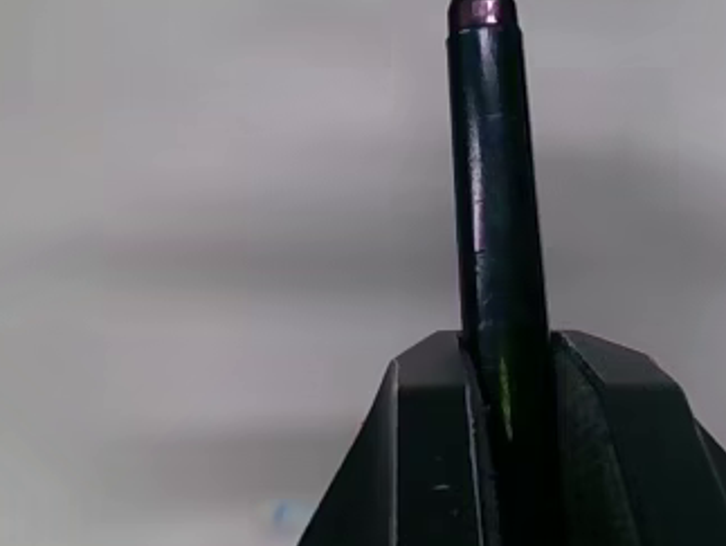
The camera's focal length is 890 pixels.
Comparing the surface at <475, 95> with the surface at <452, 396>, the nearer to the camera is the surface at <452, 396>.
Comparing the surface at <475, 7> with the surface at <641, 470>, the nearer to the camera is the surface at <641, 470>.
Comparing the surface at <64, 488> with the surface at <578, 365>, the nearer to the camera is the surface at <578, 365>.
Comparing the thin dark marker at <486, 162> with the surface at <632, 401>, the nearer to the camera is the surface at <632, 401>.
